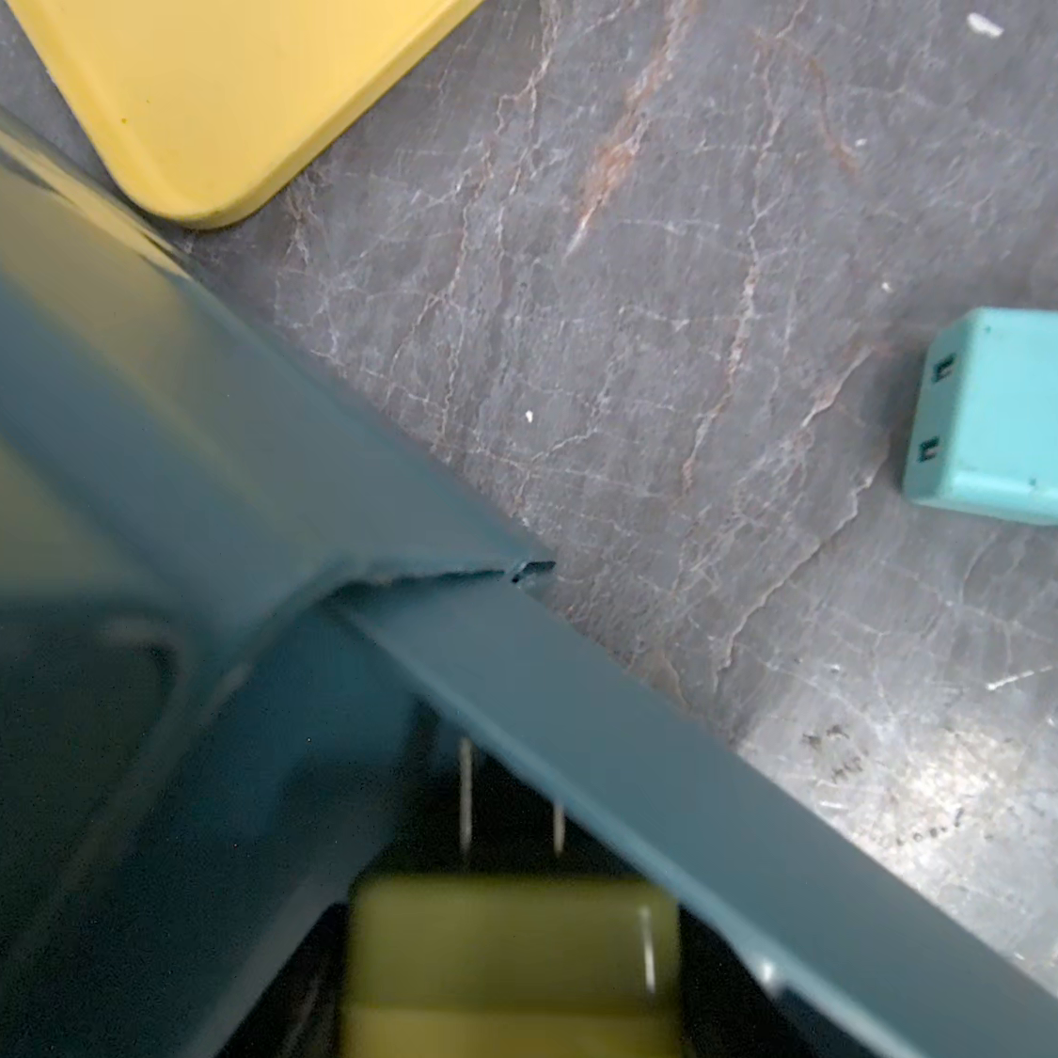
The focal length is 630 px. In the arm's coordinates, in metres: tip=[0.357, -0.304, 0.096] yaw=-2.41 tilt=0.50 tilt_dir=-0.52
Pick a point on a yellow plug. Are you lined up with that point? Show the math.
Yellow plug: pixel (511, 969)
Going straight down, the gripper lands at: (509, 929)
Error right in the picture ≈ 0.003 m
Error up in the picture ≈ 0.007 m (measured in the arm's xy plane; from this camera angle, the point appears below the landing spot)
Picture right, in the arm's axes = (cos(yaw), sin(yaw)) = (cos(-2.41), sin(-2.41)) = (-0.744, -0.668)
Picture up, in the arm's axes = (-sin(yaw), cos(yaw)) = (0.668, -0.744)
Move = error right × picture right + error up × picture up = 0.003 × (-0.744, -0.668) + 0.007 × (0.668, -0.744) = (0.002, -0.007) m
Goal = tip + move = (0.357, -0.304) + (0.002, -0.007) = (0.359, -0.311) m
Distance to move = √(0.002² + (-0.007)²) = 0.007 m
Lined up (within 0.02 m)? 0.007 < 0.02, so yes
